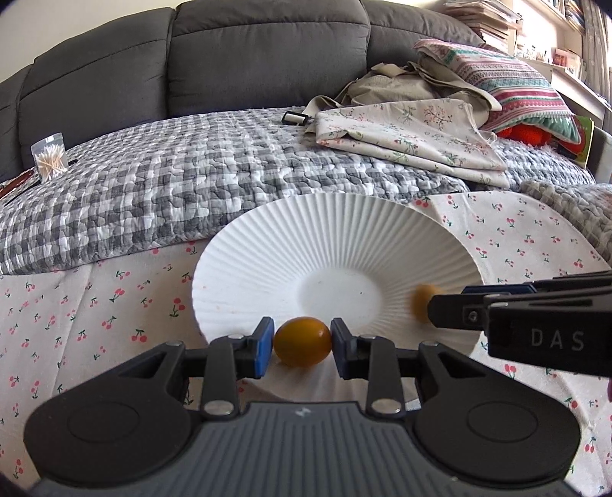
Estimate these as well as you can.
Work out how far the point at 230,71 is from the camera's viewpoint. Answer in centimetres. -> 61.7 centimetres
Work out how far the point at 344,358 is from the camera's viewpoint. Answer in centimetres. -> 10.2 centimetres
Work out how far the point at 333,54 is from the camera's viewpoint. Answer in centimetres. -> 63.5 centimetres
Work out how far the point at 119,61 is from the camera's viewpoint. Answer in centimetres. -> 54.8 centimetres
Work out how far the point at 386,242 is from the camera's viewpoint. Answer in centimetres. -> 25.4 centimetres
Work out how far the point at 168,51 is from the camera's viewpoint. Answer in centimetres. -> 60.1 centimetres
